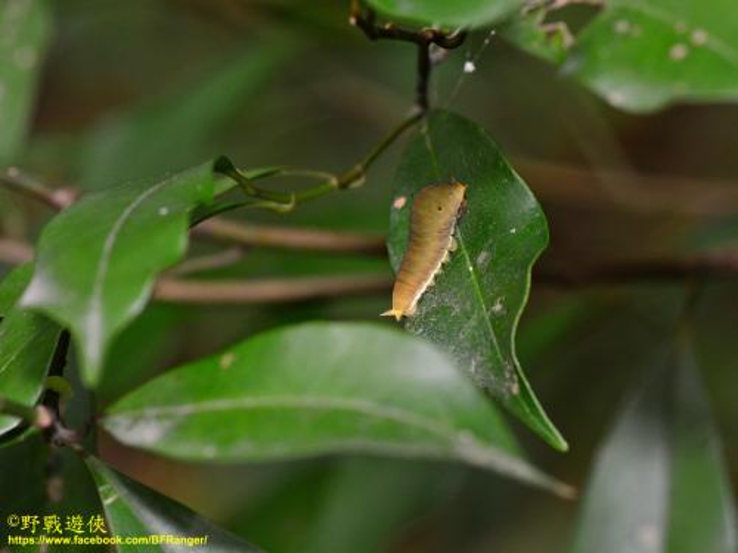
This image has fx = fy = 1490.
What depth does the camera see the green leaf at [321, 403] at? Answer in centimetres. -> 35.4 cm
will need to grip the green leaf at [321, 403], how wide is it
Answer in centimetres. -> 3.1 cm
